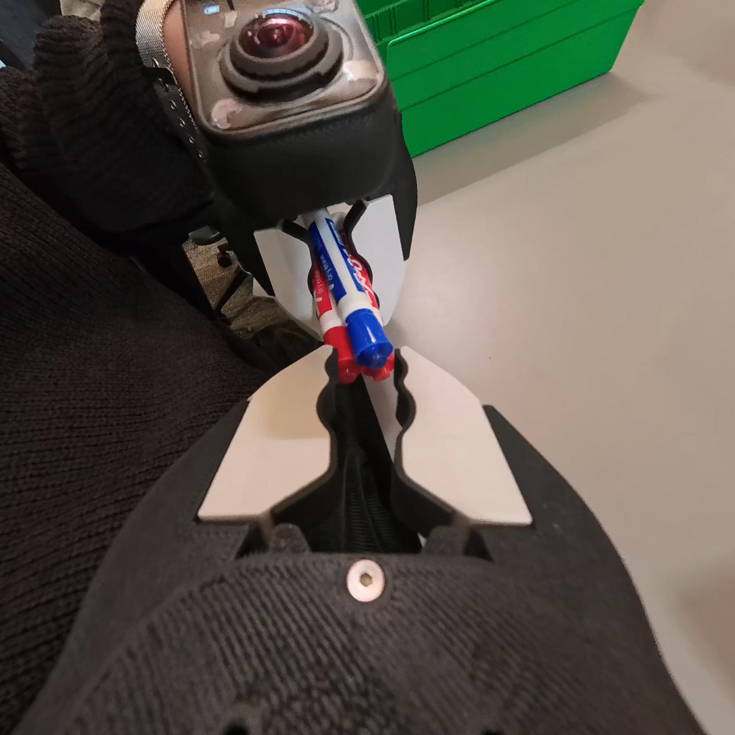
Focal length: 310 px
* **the spot at (703, 289) / the spot at (7, 663) distance (cm):** 38.3
* **3D distance between the spot at (445, 461) and the spot at (670, 82) (cm):** 49.9
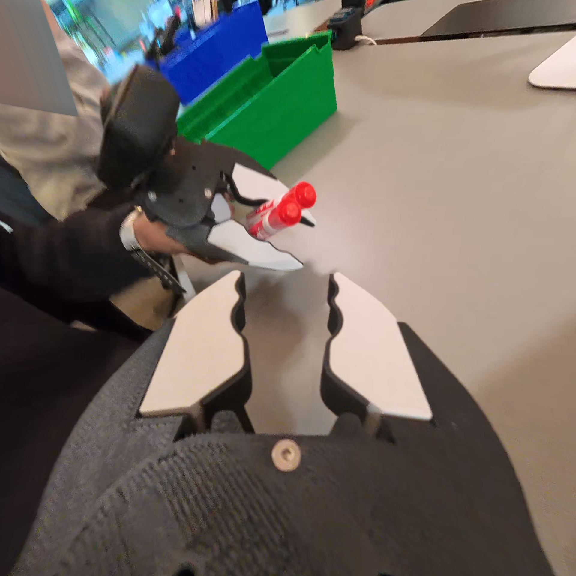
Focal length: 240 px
* **the spot at (508, 63) / the spot at (58, 0) distance (cm):** 644.6
* **3D distance between the spot at (574, 166) and the spot at (565, 211) (cm):** 5.4
